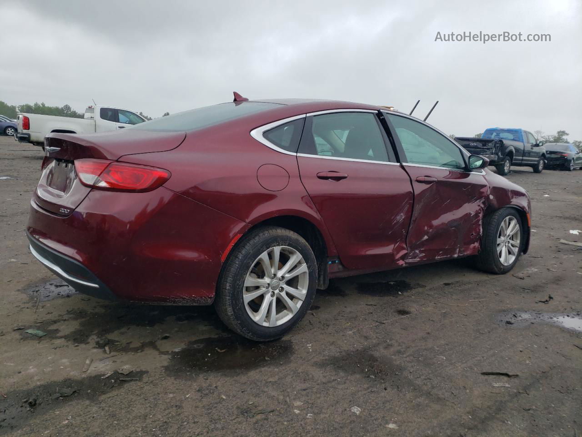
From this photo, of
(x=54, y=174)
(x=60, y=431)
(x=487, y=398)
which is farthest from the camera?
(x=54, y=174)

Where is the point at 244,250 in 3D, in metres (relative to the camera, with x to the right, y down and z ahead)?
(-0.28, 0.19, 2.77)

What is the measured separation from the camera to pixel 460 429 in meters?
2.17

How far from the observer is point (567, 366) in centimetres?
284

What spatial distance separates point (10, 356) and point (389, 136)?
306 cm

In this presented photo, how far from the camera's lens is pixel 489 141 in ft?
50.6

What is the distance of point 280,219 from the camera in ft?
10.1

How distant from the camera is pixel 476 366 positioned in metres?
2.79

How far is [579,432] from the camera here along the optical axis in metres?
2.18

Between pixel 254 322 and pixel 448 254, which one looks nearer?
pixel 254 322

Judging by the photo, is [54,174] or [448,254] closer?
[54,174]

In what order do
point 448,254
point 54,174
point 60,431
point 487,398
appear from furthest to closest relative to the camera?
point 448,254 → point 54,174 → point 487,398 → point 60,431

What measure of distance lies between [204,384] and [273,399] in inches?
15.4

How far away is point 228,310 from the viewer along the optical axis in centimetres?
277

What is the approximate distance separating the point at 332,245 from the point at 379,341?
73 cm

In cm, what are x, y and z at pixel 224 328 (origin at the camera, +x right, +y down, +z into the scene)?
(-46, 76, 319)

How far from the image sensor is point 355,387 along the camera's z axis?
2498mm

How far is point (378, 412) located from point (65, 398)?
5.13 ft

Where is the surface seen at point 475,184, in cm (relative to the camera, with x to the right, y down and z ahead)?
(175, -32, 434)

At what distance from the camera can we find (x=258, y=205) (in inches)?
110

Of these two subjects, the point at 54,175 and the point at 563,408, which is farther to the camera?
the point at 54,175

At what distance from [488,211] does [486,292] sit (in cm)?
86

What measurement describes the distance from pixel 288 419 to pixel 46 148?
7.47ft
